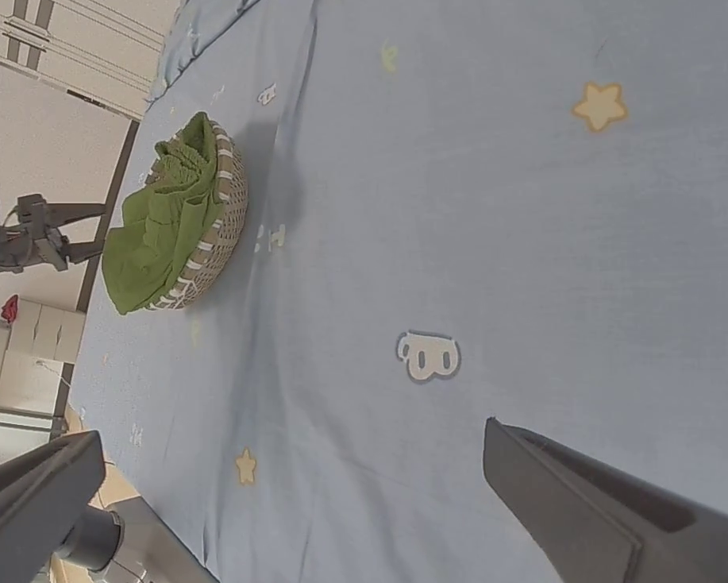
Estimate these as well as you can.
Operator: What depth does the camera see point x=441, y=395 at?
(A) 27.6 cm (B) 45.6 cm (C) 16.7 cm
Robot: A
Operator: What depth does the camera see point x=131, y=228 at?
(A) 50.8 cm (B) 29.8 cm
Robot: A
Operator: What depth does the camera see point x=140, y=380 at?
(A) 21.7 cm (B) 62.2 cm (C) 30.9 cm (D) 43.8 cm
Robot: B
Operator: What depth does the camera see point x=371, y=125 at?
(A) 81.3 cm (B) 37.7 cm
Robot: B
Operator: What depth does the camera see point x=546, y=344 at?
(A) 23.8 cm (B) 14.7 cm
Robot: A
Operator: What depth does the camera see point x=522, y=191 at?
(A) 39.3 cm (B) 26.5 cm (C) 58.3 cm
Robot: B
